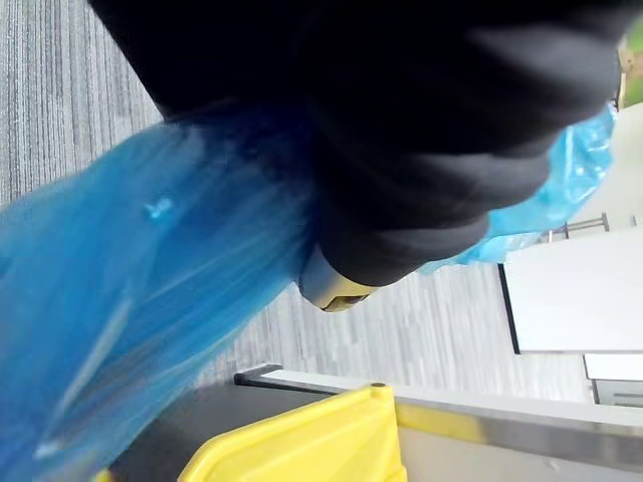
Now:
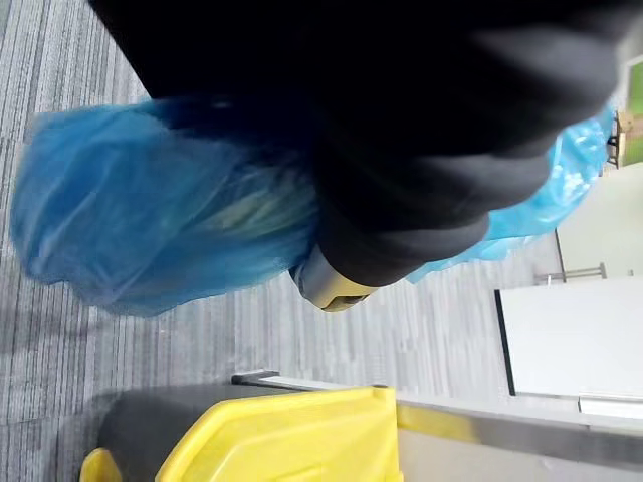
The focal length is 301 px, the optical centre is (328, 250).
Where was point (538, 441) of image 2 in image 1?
[544, 441]
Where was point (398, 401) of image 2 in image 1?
[398, 399]
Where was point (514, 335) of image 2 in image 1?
[517, 295]
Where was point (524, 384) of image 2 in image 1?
[528, 341]
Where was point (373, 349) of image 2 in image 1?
[375, 328]
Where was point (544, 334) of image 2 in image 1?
[546, 292]
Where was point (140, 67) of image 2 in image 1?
on the gripper
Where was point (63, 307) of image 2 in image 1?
hidden
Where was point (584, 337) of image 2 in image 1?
[587, 292]
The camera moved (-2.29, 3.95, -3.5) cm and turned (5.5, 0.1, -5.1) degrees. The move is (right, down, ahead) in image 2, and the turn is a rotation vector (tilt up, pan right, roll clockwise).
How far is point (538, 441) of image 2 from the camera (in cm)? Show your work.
Match in image 1: (544, 441)
Lens distortion: small
Corrected for the turn = (544, 441) rotated by (-5.5, -0.1, 5.1) degrees = (539, 504)
Disparity in y = 504 − 441 = 63 px
Pixels from centre = 504 − 250 = 254 px
Depth = (focal length × move down − pixels from centre × move ahead) / disparity = (301 × 3.95 − 254 × (-3.5)) / 63 = (1188.95 − (-889)) / 63 = 2077.95 / 63 = 33.0 cm
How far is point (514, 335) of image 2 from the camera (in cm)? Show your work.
Match in image 1: (517, 295)
Lens distortion: small
Corrected for the turn = (517, 295) rotated by (-5.5, -0.1, 5.1) degrees = (514, 342)
Disparity in y = 342 − 335 = 7 px, too small to triangulate
Estimated depth ≈ 221.9 cm
